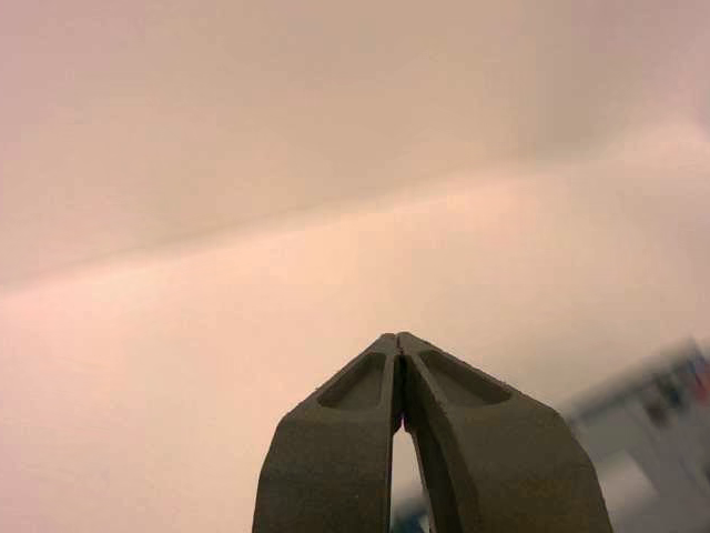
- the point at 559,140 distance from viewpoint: 28.5 inches
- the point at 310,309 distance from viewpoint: 23.2 inches
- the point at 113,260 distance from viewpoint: 24.6 inches
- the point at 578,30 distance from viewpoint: 23.5 inches
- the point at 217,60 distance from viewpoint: 19.1 inches
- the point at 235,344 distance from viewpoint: 21.9 inches
